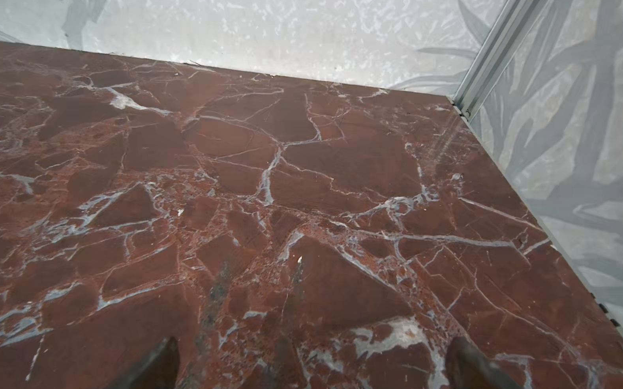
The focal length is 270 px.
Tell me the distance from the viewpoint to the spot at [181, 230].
I'd estimate 20.2 centimeters.
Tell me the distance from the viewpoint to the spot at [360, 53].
I'd estimate 41.3 centimeters.
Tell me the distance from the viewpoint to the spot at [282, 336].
I'd estimate 16.7 centimeters.
